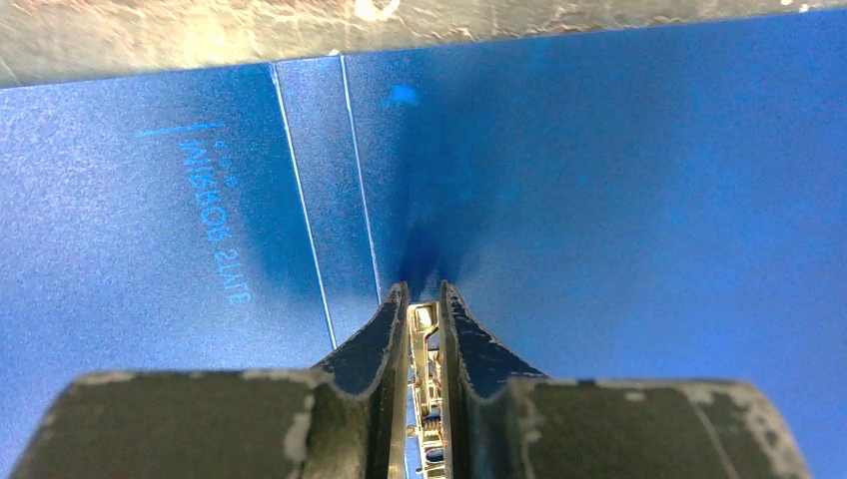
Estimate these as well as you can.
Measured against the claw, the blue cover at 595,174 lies right.
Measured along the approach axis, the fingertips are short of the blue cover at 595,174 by 1.0 inches.
